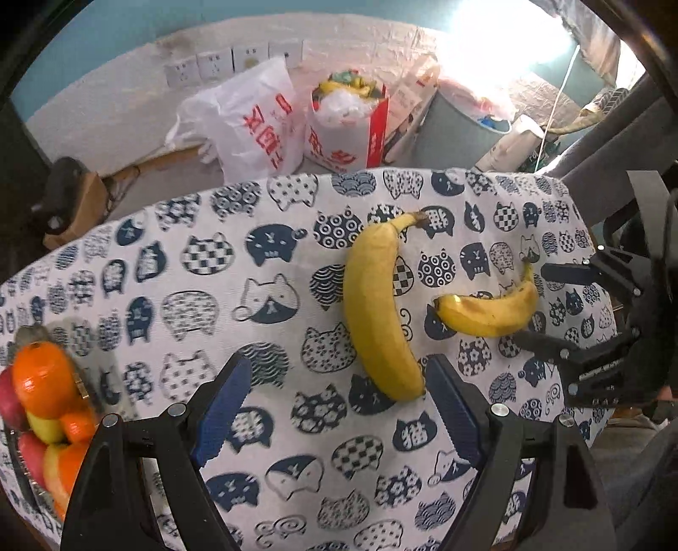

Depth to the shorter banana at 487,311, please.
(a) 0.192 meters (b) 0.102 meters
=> (a) 0.192 meters
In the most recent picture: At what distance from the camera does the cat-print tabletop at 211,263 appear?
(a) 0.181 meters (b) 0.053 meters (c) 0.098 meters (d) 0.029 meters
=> (a) 0.181 meters
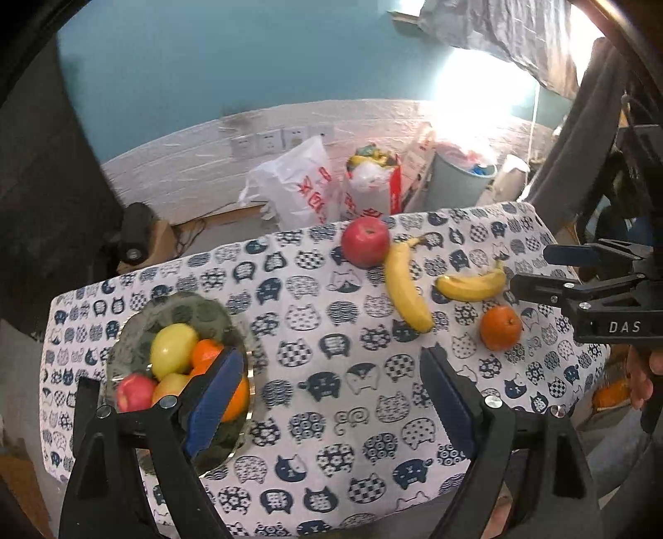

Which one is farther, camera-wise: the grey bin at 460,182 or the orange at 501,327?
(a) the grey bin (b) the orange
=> (a) the grey bin
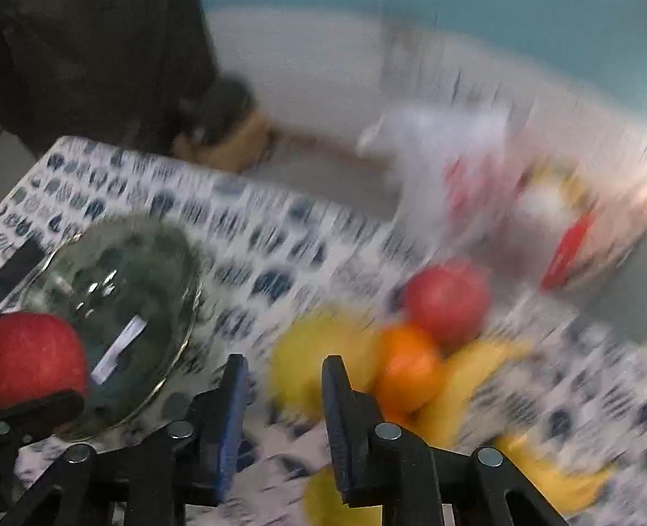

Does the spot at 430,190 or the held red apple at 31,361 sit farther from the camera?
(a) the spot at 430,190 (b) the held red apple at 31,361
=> (a) the spot at 430,190
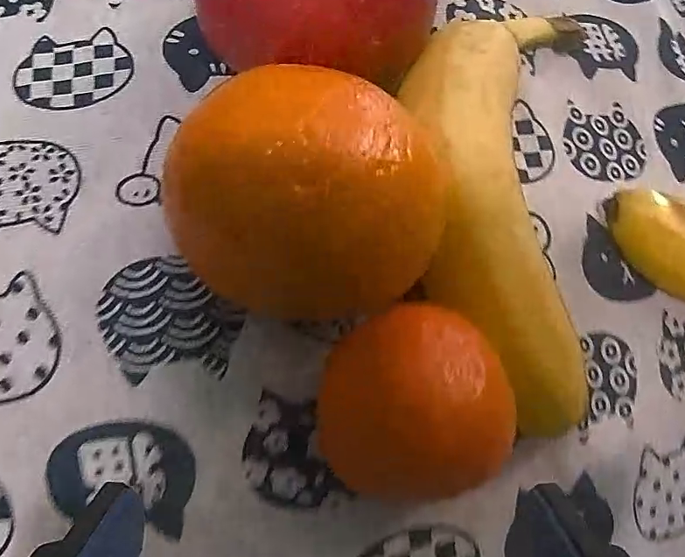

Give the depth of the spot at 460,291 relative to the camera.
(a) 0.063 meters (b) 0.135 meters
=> (b) 0.135 meters
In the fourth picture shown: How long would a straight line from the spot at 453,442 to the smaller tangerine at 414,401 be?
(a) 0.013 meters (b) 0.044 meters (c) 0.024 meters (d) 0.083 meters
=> (a) 0.013 meters
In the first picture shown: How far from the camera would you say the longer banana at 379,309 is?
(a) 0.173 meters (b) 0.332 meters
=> (a) 0.173 meters
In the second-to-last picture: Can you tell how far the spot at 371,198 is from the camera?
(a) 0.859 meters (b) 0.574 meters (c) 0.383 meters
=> (a) 0.859 meters
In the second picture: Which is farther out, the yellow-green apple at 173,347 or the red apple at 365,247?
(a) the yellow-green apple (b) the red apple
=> (b) the red apple
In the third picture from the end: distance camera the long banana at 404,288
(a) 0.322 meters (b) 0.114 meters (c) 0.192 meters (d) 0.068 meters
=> (a) 0.322 meters
